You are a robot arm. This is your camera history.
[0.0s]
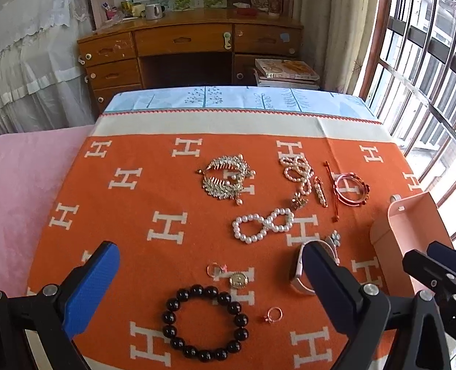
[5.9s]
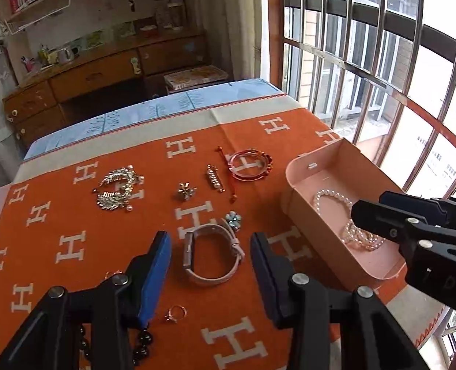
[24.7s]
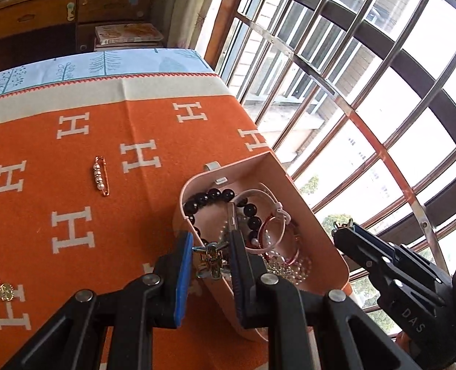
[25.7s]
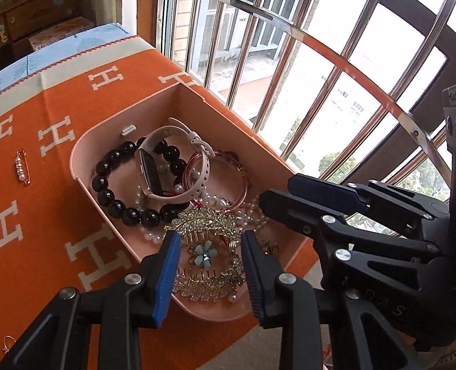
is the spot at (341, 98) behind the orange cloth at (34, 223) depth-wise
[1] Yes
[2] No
[1]
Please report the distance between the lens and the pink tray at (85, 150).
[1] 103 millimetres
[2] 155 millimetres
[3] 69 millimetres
[2]
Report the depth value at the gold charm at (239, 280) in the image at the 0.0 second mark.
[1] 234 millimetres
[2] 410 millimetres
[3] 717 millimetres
[1]
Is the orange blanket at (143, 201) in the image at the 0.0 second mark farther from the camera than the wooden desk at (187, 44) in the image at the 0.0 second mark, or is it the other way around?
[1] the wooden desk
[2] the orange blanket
[1]
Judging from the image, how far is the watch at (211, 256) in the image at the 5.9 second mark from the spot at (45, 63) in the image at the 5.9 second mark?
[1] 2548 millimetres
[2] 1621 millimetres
[2]
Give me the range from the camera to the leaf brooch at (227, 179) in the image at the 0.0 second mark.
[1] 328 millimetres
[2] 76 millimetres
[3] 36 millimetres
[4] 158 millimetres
[1]
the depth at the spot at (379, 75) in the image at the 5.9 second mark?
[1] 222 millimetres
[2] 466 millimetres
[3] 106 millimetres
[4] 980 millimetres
[2]
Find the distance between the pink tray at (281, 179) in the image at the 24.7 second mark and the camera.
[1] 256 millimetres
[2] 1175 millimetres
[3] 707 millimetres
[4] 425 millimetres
[1]
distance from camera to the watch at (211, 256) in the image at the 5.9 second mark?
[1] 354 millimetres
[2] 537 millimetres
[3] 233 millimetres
[3]
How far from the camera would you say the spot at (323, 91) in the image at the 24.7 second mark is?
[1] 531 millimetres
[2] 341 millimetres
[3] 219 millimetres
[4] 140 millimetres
[1]
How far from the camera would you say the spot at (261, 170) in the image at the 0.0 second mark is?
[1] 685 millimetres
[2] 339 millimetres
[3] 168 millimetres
[2]
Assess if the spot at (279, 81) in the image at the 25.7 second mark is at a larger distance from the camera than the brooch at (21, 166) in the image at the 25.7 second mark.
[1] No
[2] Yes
[2]
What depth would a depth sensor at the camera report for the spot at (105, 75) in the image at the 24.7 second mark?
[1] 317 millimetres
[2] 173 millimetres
[1]
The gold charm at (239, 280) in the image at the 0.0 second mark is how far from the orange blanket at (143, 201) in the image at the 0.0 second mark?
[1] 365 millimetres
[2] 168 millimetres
[2]
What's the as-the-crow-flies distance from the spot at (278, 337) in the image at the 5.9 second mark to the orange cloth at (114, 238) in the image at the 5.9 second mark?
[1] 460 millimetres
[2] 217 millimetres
[2]
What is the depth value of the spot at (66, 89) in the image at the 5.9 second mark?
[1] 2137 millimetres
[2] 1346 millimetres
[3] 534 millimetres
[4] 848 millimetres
[4]
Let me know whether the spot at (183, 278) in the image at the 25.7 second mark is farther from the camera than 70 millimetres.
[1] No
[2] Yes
[2]
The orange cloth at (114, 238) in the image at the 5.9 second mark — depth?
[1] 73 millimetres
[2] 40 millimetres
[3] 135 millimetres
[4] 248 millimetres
[4]
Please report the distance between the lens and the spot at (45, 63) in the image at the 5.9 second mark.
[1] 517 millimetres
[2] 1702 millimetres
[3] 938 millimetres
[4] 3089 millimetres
[3]
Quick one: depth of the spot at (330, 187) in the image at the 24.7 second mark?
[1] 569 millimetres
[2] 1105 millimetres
[1]
